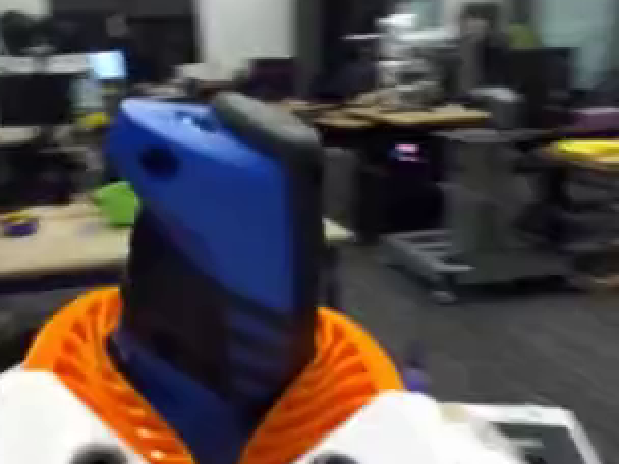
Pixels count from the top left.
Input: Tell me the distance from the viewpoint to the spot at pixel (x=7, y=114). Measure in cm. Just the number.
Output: 455
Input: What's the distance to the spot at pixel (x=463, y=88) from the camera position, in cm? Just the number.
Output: 475
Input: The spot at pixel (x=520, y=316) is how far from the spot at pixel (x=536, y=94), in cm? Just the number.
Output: 152
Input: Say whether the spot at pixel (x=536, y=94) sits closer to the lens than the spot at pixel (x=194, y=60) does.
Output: yes
